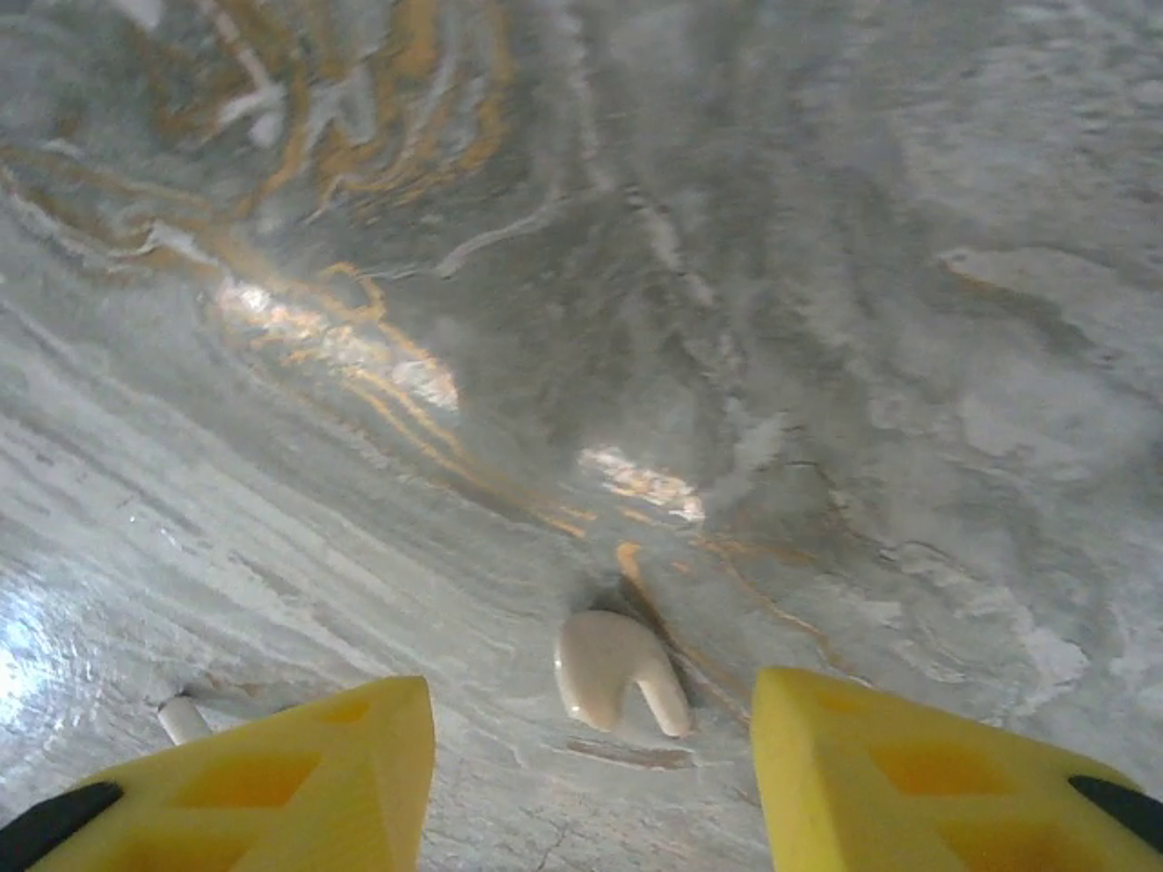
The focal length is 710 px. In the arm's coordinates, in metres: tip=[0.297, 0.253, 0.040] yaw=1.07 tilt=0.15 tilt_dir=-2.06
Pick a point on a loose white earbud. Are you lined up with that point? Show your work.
Loose white earbud: pixel (618, 669)
Spot straight below the gripper: (614, 585)
Offset right in the picture ≈ 0.001 m
Offset up in the picture ≈ -0.011 m
Picture right, in the arm's axes = (cos(yaw), sin(yaw)) = (cos(1.07), sin(1.07)) = (0.480, 0.877)
Picture up, in the arm's axes = (-sin(yaw), cos(yaw)) = (-0.877, 0.480)
Move = offset right × picture right + offset up × picture up = 0.001 × (0.480, 0.877) + (-0.011) × (-0.877, 0.480) = (0.010, -0.004) m
Target = tip + move = (0.297, 0.253) + (0.010, -0.004) = (0.307, 0.249) m
Distance to move = √(0.010² + (-0.004)²) = 0.011 m
Lined up (within 0.02 m)? 0.011 < 0.02, so yes
